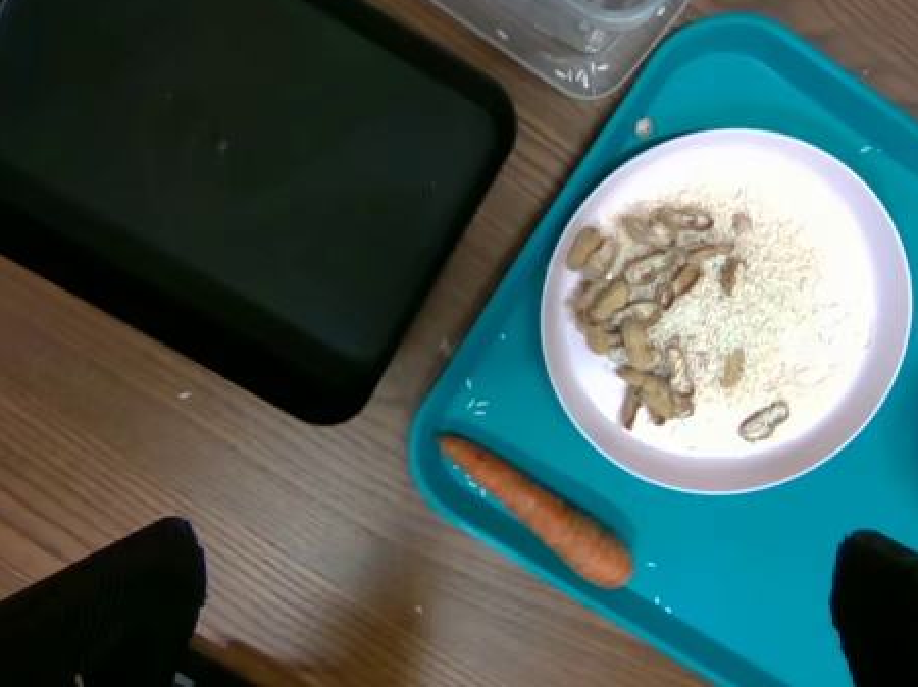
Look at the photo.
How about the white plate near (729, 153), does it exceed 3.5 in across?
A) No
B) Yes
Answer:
B
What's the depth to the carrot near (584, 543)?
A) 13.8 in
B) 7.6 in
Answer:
A
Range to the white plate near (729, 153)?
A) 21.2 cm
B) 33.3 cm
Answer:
B
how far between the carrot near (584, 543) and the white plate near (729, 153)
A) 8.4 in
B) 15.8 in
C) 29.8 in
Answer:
A
